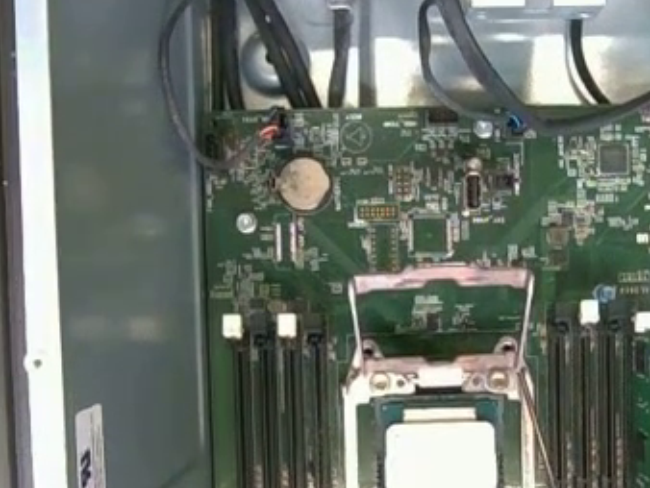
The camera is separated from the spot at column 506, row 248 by 301mm.
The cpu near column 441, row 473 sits 290mm from the camera.
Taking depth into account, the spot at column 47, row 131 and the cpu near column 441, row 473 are 196mm apart.
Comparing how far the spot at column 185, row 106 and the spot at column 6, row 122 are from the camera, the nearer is the spot at column 6, row 122.
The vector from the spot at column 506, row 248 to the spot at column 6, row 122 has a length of 194mm.
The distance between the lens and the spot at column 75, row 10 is 189mm.
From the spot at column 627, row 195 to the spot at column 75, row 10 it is 210mm.
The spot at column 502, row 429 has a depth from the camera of 294mm.
